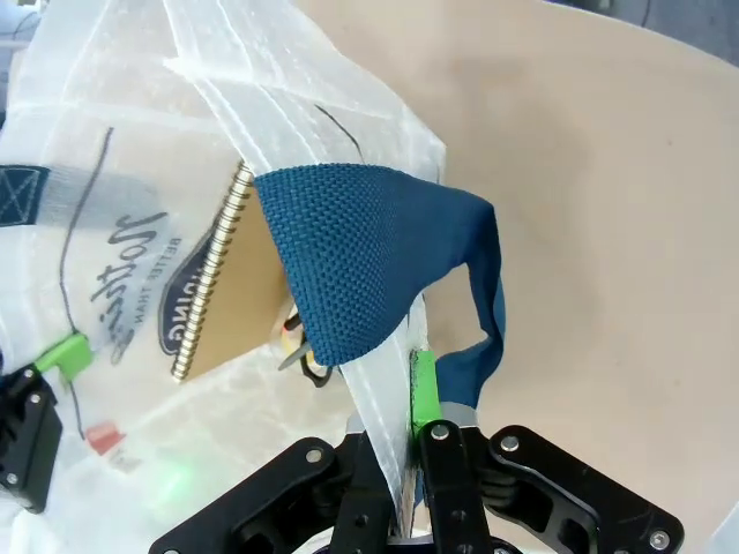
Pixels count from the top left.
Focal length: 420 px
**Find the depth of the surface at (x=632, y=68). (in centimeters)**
26.8 cm

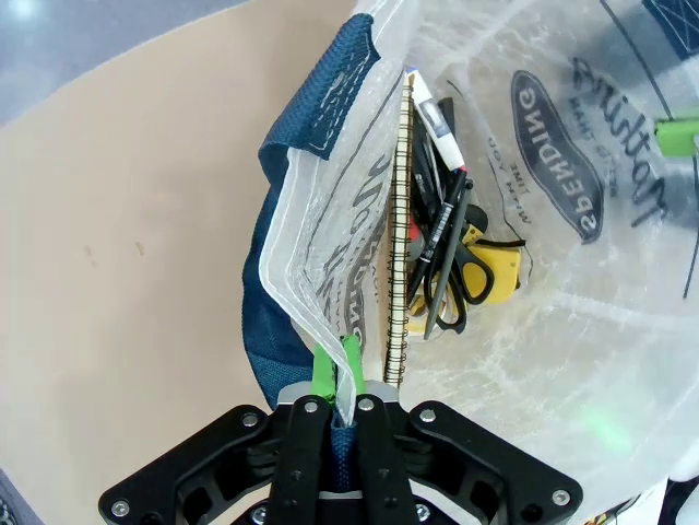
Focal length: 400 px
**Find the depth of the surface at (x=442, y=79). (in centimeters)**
30.2 cm

